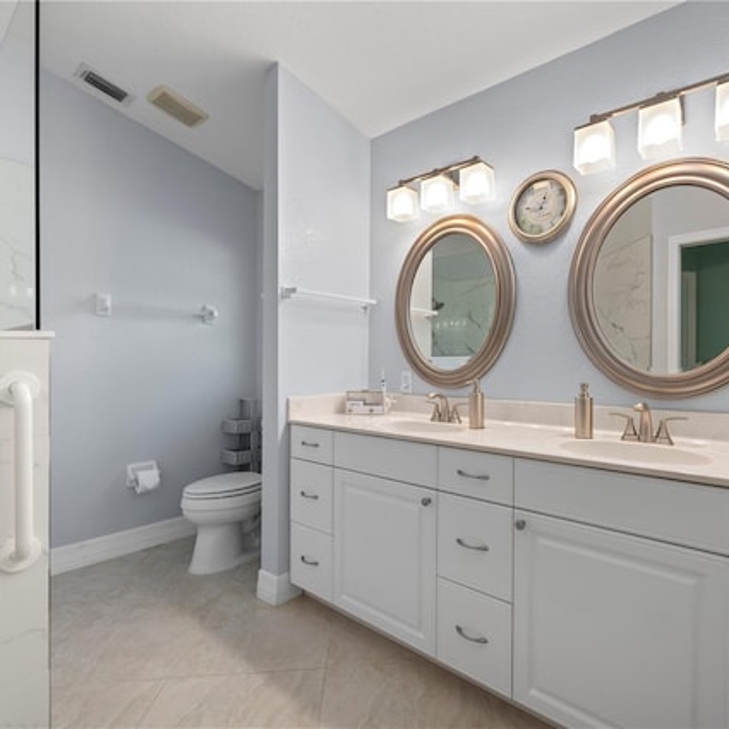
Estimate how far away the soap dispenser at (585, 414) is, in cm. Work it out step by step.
Opposite edges: (584, 382), (583, 439)
True span ≈ 21.0 cm
Span in pixels = √((584 − 583)² + (439 − 382)²) = 57 px
Focal length ≈ 430 px
Distance from the camera = focal length × true span ÷ span in pixels = 430 × 21.0 ÷ 57 = 158.4 cm
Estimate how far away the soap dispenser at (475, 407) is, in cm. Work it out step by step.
Opposite edges: (476, 380), (477, 429)
True span ≈ 21.4 cm
Span in pixels = √((477 − 476)² + (429 − 380)²) = 49 px
Distance from the camera = focal length × true span ÷ span in pixels = 430 × 21.4 ÷ 49 = 187.8 cm
